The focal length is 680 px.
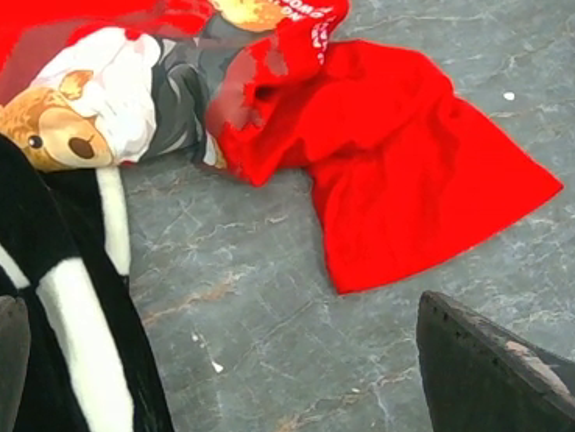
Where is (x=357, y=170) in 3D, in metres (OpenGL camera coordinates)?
(0.046, 0.030, -0.464)

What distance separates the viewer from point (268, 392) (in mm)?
412

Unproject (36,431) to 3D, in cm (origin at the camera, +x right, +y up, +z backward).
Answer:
(-8.6, -7.4, -22.3)

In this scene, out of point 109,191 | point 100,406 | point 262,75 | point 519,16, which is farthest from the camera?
point 519,16

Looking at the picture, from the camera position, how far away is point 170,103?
40.7 cm

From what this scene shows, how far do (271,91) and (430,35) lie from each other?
0.545 ft

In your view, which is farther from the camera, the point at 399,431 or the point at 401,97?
the point at 401,97

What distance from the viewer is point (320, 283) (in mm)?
444

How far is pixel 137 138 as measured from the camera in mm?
426

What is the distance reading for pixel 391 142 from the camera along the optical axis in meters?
0.475

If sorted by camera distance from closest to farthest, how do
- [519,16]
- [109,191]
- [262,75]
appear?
[262,75], [109,191], [519,16]

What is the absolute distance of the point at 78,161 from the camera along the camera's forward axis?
1.452ft

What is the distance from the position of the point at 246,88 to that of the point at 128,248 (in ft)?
0.451

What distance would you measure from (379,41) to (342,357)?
0.251 meters

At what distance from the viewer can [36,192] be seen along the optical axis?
291 millimetres

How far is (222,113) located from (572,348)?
0.256m

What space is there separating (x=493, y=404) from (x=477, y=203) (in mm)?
368

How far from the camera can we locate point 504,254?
453 millimetres

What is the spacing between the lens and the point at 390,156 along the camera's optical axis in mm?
471

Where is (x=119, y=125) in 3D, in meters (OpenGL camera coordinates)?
(-0.107, 0.057, -0.421)

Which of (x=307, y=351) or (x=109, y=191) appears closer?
(x=307, y=351)

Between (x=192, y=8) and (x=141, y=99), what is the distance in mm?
94
